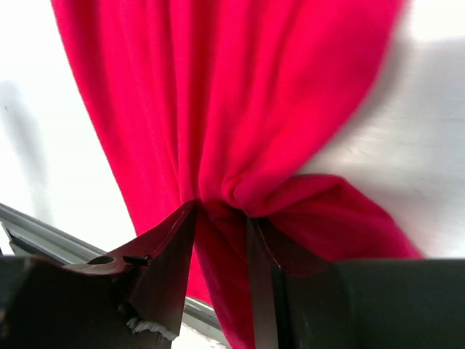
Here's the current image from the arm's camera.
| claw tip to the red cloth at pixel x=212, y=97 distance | 59 mm |
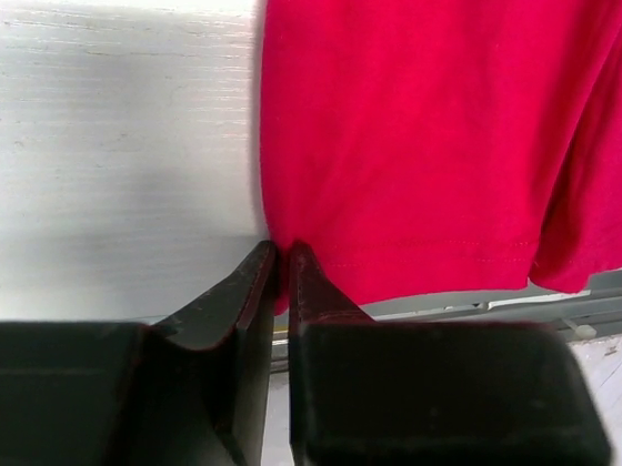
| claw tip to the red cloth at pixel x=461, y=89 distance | 79 mm |
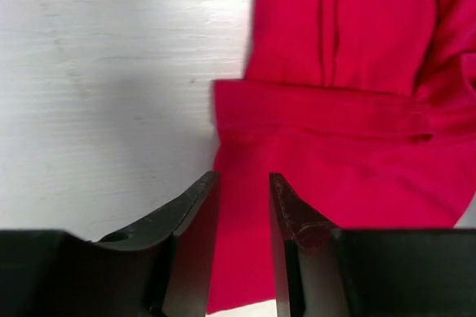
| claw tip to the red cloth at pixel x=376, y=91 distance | 103 mm |
